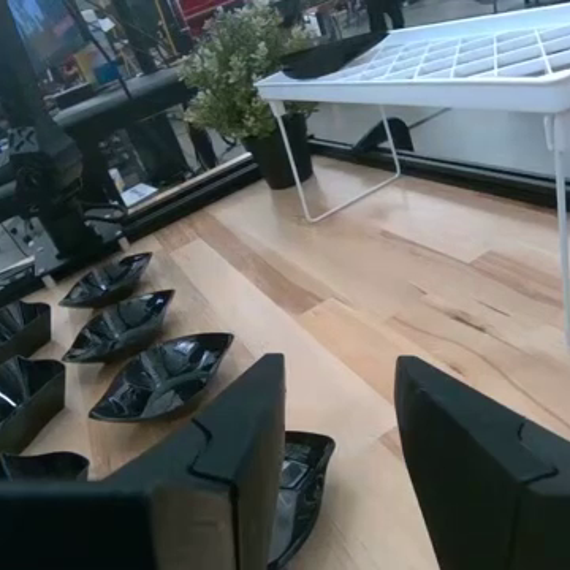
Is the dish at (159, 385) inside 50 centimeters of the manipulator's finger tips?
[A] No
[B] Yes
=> B
